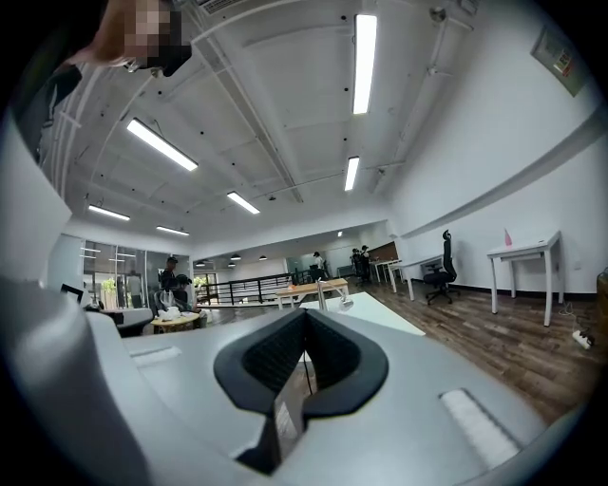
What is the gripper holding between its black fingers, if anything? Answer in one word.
Nothing
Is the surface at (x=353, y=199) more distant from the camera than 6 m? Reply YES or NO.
NO.
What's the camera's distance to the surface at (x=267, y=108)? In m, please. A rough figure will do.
About 1.7 m.
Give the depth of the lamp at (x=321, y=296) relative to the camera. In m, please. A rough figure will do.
About 0.7 m.
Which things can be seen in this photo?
In view are a black-fingered gripper, tables, a black office chair, a pink cone-shaped object, long ceiling lights, a dark railing, a wood-look floor and several people.
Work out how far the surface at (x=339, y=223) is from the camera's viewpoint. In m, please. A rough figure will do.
About 4.4 m.
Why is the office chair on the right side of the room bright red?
The office chair on the right is actually black, not bright red.
